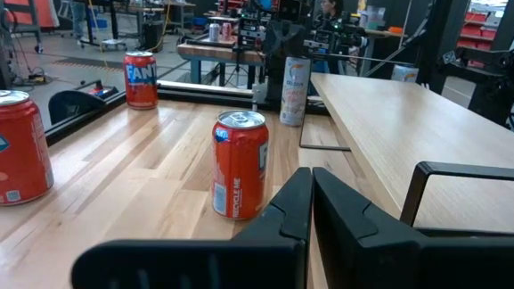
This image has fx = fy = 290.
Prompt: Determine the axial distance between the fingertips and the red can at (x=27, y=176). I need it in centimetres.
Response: 19.5 cm

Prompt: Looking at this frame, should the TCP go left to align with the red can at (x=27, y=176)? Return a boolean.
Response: true

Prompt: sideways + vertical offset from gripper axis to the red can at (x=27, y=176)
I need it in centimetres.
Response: left 31.1 cm and down 10.6 cm

